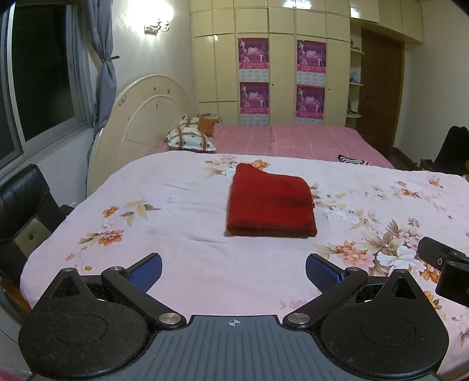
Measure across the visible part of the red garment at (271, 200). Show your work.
Actual size ≈ 23.1 cm
Endpoints: (228, 199), (313, 202)
Apparent size = √((313 − 228)² + (202 − 199)²) = 85 px
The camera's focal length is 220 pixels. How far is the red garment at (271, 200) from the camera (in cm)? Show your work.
Depth = focal length × actual size ÷ apparent size = 220 × 23.1 ÷ 85 = 59.8 cm
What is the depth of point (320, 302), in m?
0.071
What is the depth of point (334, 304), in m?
0.069
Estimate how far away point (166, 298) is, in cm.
35.2
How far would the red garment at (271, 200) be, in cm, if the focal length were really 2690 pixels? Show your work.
Depth = focal length × actual size ÷ apparent size = 2690 × 23.1 ÷ 85 = 731.0 cm
